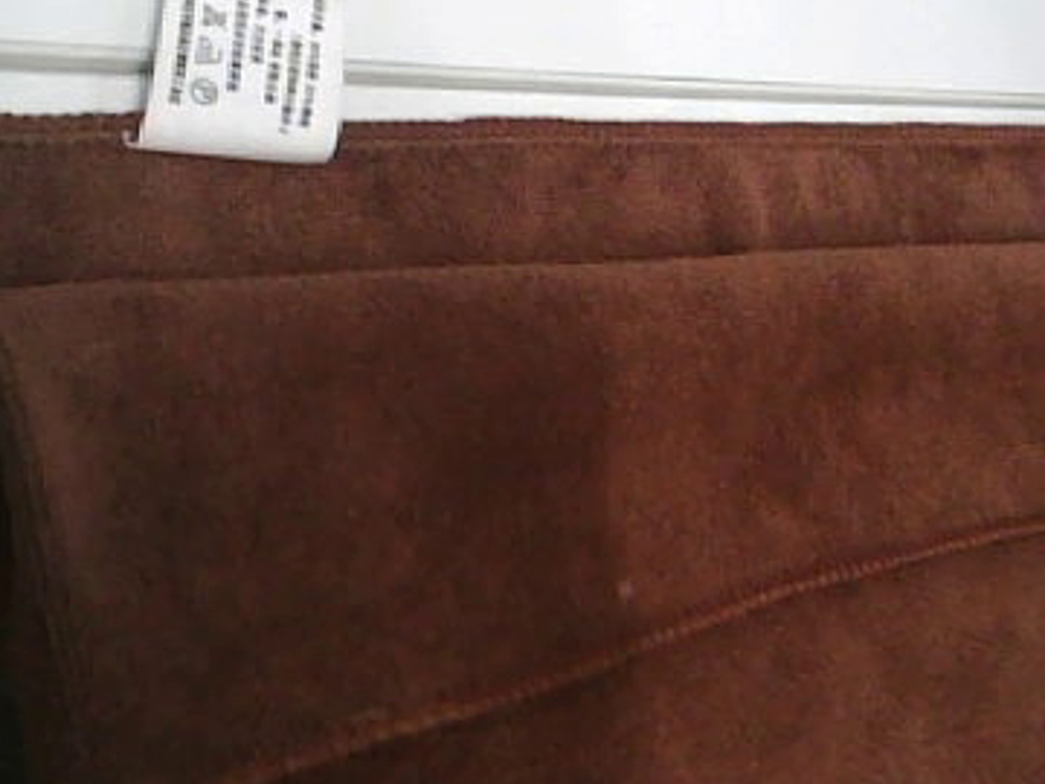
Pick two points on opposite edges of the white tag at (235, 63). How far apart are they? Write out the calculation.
Real size ≈ 2.7 cm
Endpoints: (159, 48), (341, 84)
Size in the image = √((341 - 159)² + (84 - 48)²) = 186 px
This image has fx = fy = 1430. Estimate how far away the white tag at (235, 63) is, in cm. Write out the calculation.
Depth = focal length · real size / size in the image = 1430 · 2.7 / 186 = 20.8 cm
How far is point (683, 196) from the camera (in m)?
0.252
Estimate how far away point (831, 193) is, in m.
0.273
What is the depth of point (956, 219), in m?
0.294
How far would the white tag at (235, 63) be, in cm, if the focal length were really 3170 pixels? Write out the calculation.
Depth = focal length · real size / size in the image = 3170 · 2.7 / 186 = 46.0 cm
